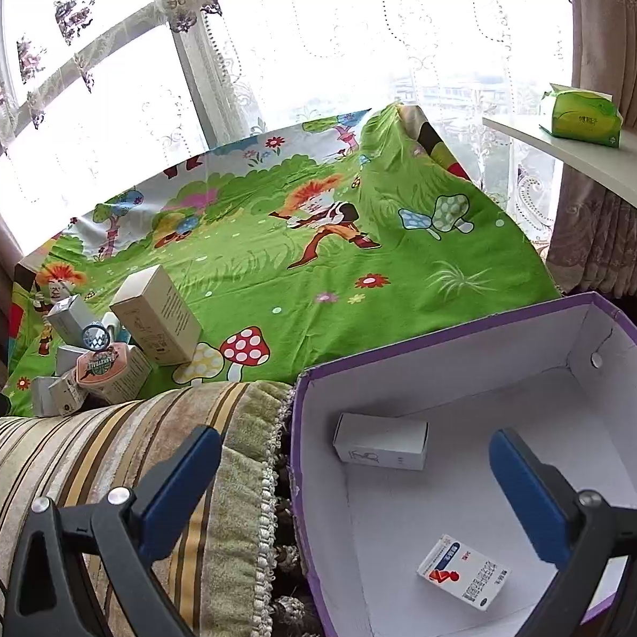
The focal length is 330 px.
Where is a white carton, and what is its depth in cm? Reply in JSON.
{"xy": [381, 441], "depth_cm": 28.5}
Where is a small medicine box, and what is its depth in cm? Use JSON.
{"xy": [463, 578], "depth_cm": 18.9}
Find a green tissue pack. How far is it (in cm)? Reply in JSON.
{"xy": [580, 114], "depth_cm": 34.1}
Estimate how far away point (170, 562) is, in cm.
11.0
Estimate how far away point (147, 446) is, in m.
0.166
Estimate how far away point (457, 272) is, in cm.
31.3
